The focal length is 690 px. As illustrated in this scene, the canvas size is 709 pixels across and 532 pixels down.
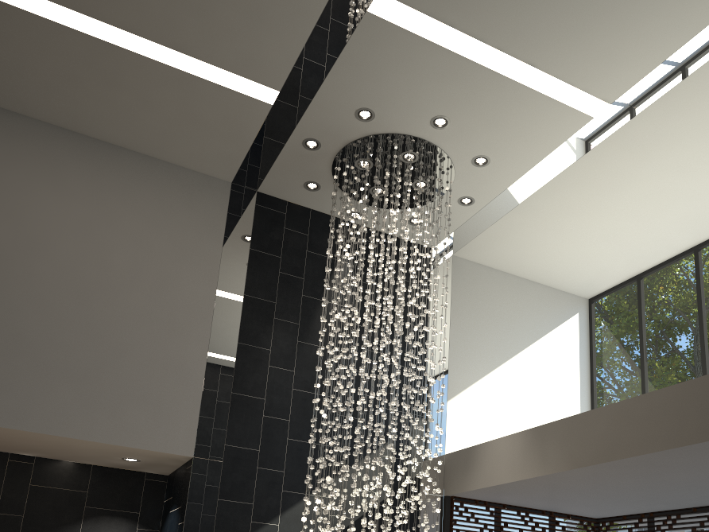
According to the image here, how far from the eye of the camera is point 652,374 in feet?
27.4

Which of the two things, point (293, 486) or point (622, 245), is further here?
point (622, 245)

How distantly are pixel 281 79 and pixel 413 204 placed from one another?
7.33 feet

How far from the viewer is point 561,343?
9.32 meters

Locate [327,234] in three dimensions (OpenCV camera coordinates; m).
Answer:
(-0.31, -0.35, 8.34)

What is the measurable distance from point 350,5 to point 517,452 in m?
4.21

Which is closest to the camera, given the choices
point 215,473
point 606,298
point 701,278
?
point 215,473

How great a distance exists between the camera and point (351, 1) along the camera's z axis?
5.82 meters

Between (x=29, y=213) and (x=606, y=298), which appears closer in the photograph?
(x=29, y=213)

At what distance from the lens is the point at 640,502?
7054 millimetres

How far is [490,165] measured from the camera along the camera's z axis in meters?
7.41

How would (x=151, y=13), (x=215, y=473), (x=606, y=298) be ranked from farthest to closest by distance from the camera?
(x=606, y=298) → (x=215, y=473) → (x=151, y=13)

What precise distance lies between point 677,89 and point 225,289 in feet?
15.2

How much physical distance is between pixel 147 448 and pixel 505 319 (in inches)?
192

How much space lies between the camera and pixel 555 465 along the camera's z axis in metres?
6.09

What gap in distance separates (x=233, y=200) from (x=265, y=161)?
2.05 ft

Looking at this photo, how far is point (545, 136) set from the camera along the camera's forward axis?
697cm

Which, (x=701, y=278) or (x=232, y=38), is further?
(x=701, y=278)

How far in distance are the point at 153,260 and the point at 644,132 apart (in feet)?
16.2

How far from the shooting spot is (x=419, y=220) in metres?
6.90

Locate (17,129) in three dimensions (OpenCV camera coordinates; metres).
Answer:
(-3.31, -1.30, 7.22)

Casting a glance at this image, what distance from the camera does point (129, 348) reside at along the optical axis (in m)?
6.76

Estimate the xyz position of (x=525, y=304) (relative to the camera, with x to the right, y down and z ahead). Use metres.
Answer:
(2.30, 0.52, 9.30)
